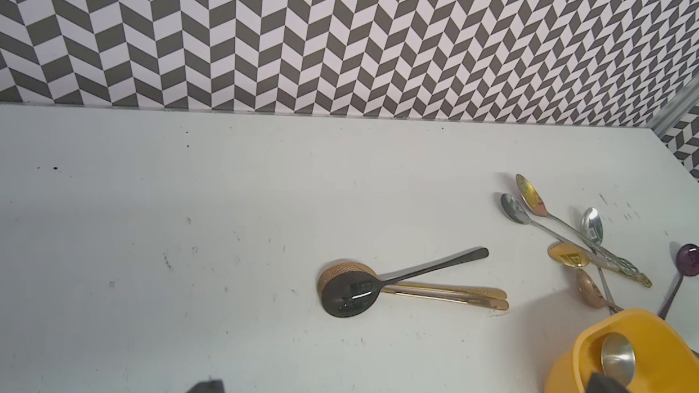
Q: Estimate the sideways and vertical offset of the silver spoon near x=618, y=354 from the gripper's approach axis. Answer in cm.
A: 24.9cm to the right / 25.4cm down
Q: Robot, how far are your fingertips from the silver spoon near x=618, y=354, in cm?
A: 41.4cm
